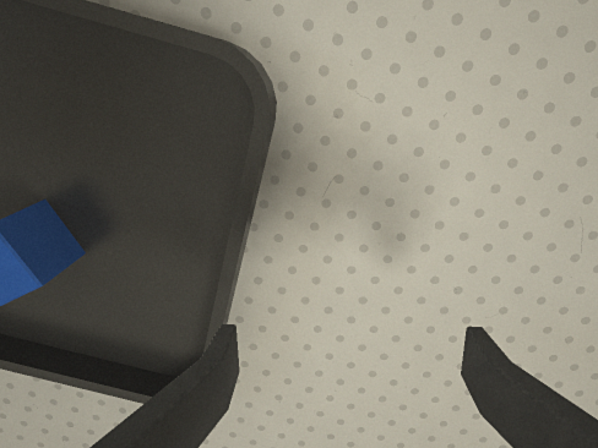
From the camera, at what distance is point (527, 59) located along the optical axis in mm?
145

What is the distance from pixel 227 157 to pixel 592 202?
0.16 meters

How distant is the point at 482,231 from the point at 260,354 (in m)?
0.13

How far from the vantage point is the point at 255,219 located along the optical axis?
0.18 metres

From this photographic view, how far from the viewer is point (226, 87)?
0.15 metres

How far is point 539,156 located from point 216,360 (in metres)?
0.15

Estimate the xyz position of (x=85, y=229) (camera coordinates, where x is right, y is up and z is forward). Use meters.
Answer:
(-0.103, -0.002, 0.186)

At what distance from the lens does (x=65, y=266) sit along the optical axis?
0.581ft

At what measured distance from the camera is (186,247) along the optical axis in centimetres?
18.6

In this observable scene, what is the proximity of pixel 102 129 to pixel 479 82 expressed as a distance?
16.2 cm

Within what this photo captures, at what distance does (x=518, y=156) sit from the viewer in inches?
6.29

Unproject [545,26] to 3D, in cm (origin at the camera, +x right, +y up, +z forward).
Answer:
(9.6, 7.7, 14.0)

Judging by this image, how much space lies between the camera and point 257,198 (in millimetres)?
177

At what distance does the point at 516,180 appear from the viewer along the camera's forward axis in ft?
0.54
